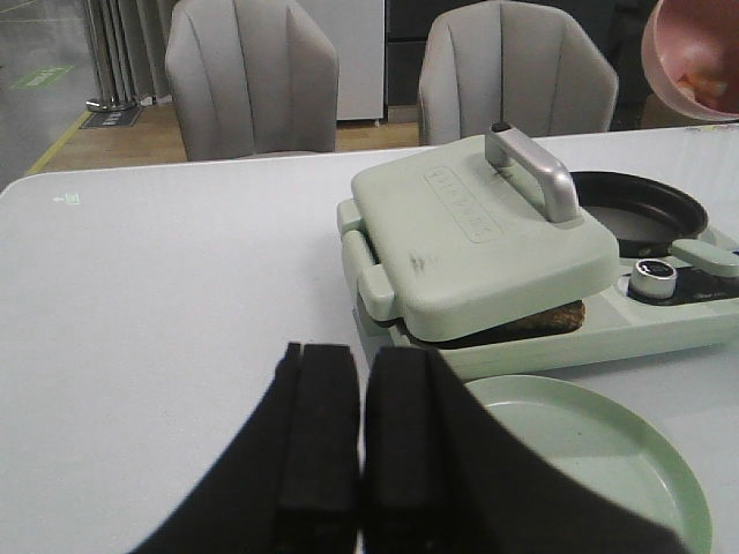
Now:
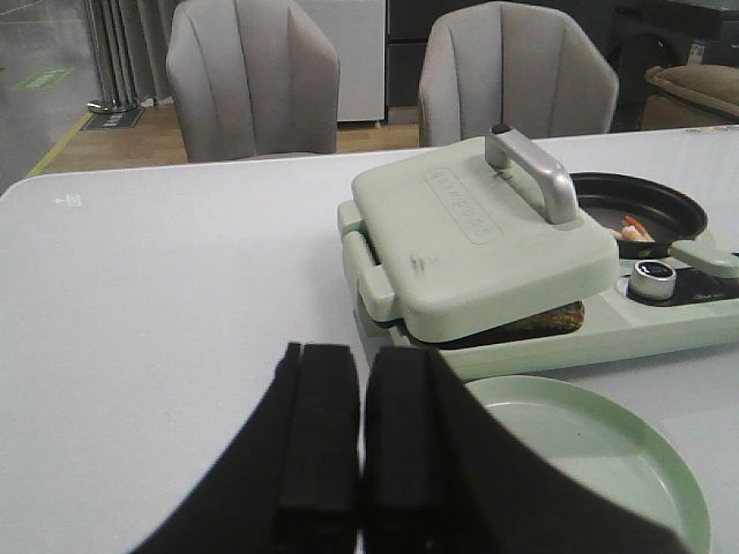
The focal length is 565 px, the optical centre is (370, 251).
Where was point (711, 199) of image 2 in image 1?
[711, 197]
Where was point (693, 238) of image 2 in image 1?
[694, 237]
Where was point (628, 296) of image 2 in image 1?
[629, 295]
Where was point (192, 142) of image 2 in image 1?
[191, 141]
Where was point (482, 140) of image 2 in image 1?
[481, 138]
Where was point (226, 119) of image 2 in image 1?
[226, 118]
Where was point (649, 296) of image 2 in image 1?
[650, 295]
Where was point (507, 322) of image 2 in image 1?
[507, 321]
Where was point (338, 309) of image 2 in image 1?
[338, 309]
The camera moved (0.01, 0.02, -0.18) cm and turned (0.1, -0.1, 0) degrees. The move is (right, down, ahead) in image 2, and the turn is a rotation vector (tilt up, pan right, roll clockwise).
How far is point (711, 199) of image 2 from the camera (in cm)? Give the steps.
Match in image 1: (711, 197)
Lens distortion: small
With the camera's turn undone = (711, 197) rotated by (-0.1, 0.1, 0) degrees = (712, 198)
Shift in x = 712 - 711 = 1 px, too small to triangulate
Depth by eye: about 77.7 cm
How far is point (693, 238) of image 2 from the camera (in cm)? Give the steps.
Match in image 1: (694, 237)
Lens distortion: small
With the camera's turn undone = (694, 237) rotated by (-0.1, 0.1, 0) degrees = (695, 238)
Shift in x = 695 - 693 = 2 px, too small to triangulate
Depth by eye: about 52.4 cm
